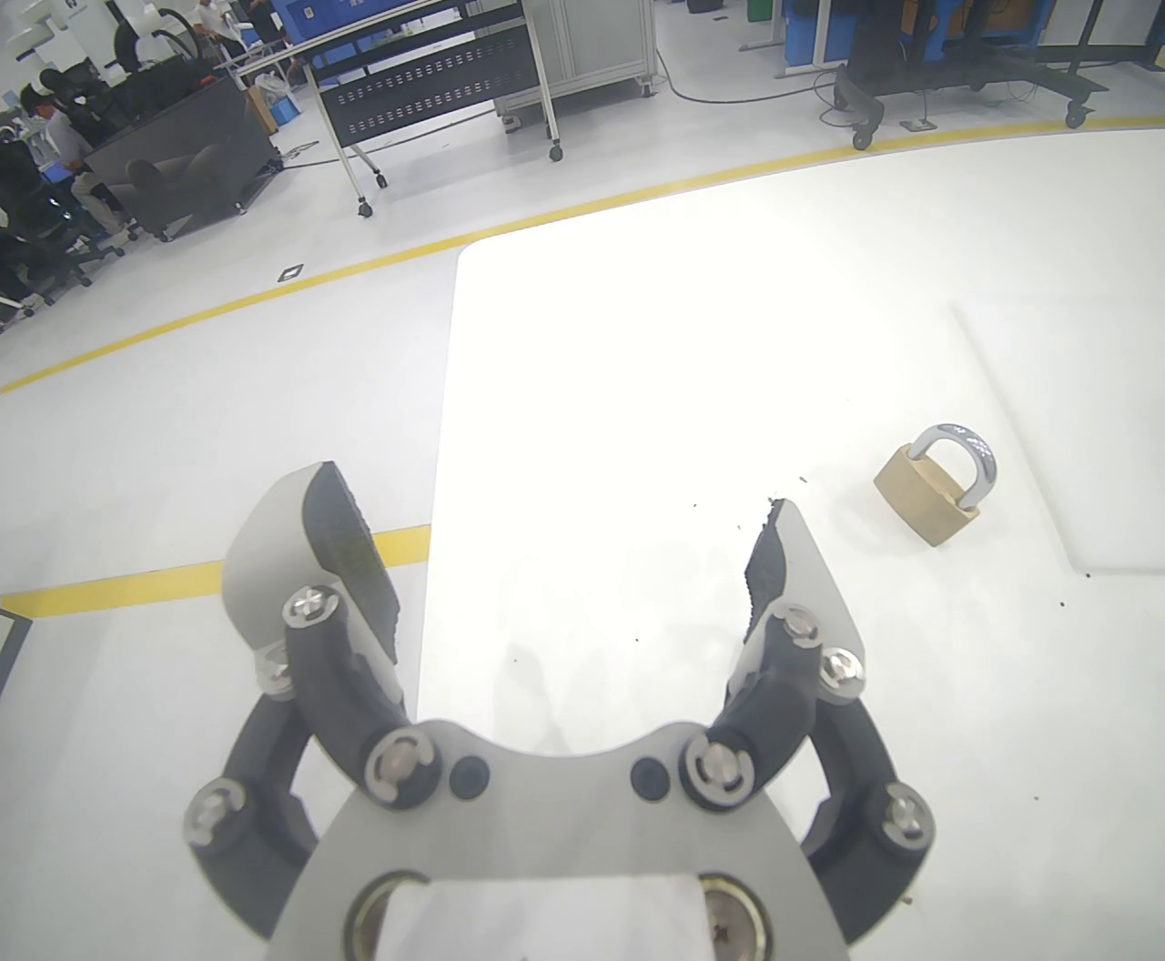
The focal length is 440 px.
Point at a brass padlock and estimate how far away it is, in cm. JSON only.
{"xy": [924, 495], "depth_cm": 21.9}
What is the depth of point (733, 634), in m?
0.209
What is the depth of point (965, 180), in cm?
36.8
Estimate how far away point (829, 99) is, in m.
1.992
